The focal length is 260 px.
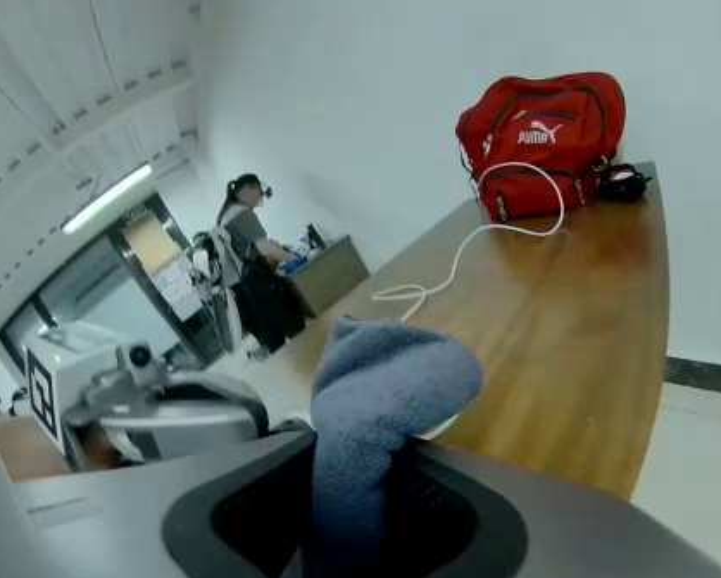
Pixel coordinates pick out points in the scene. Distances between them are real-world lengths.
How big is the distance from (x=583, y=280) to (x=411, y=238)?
1082 millimetres

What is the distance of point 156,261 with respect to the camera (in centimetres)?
335.7

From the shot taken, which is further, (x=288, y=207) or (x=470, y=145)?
(x=288, y=207)

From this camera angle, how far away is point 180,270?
353.8 centimetres

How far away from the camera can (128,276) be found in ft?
10.247

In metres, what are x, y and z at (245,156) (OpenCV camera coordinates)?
(-1.068, -1.270, 2.223)

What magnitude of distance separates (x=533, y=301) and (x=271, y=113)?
191.3 centimetres

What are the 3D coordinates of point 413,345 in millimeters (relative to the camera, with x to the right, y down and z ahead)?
(23, 24, 109)

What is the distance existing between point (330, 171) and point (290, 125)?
422 millimetres

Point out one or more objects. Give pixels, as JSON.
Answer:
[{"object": "cloth", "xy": [378, 394]}]

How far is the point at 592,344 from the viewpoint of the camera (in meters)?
0.191

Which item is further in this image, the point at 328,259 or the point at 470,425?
the point at 328,259

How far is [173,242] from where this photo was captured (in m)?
3.491

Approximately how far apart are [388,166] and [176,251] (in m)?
3.784

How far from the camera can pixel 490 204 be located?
1.838 feet

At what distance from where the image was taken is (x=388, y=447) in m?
0.080

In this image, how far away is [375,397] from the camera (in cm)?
8.7
